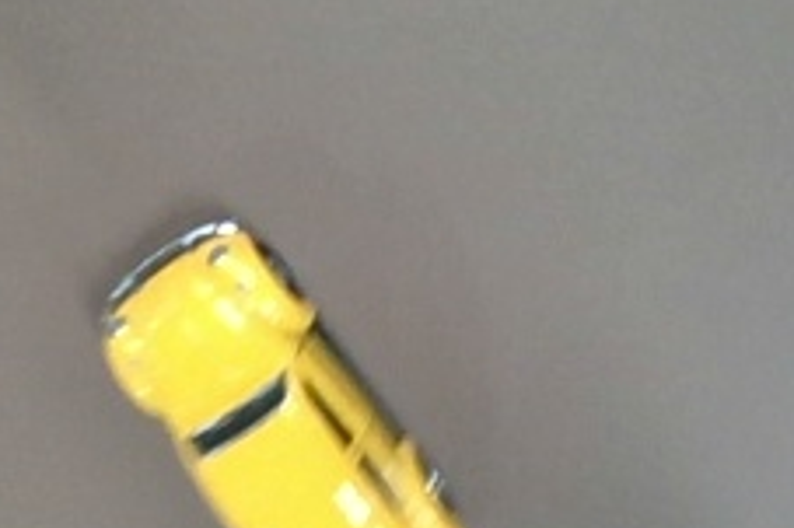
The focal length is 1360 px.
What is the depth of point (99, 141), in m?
0.331
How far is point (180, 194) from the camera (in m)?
0.332
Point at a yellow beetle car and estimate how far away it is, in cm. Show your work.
Position in the image: (218, 344)
Endpoints: (202, 497), (363, 379)
Size in the image = sqrt((363 - 202)^2 + (497 - 379)^2) = 200 px
Actual size ≈ 4.8 cm
Depth = focal length * actual size / size in the image = 1360 * 4.8 / 200 = 32.6 cm
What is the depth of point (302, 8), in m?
0.315
